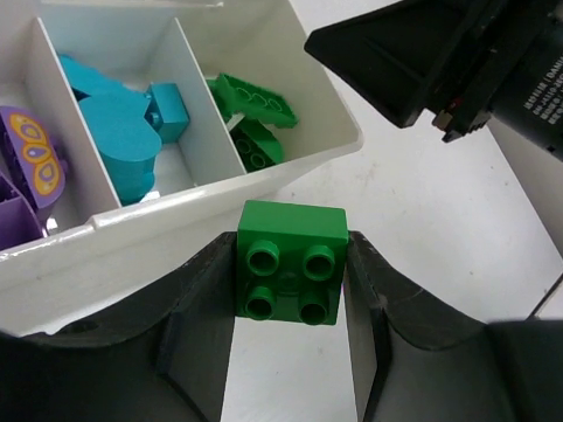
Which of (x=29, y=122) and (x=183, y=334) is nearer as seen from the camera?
(x=183, y=334)

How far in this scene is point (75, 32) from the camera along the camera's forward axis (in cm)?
28.1

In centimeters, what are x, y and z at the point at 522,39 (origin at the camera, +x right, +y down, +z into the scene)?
(10.7, -7.6, 19.1)

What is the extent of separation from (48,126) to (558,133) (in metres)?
0.287

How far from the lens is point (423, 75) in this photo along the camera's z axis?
0.212m

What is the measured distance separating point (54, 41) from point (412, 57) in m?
0.213

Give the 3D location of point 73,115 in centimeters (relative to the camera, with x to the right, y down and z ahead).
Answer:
(-11.3, -5.2, 25.4)

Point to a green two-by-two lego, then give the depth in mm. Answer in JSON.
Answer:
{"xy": [292, 261], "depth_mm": 132}

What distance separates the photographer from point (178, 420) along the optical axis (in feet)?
0.264

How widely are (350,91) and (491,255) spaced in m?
0.256

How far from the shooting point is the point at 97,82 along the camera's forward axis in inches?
11.67

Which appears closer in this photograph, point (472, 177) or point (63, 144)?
point (63, 144)

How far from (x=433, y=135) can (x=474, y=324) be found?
0.523 meters

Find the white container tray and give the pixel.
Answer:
(115, 246)

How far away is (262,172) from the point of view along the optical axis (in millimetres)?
269

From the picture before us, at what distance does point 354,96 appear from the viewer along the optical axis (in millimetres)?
501

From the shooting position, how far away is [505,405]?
1.39 inches

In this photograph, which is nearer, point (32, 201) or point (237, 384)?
point (32, 201)

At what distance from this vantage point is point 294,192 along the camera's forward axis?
40.1 cm
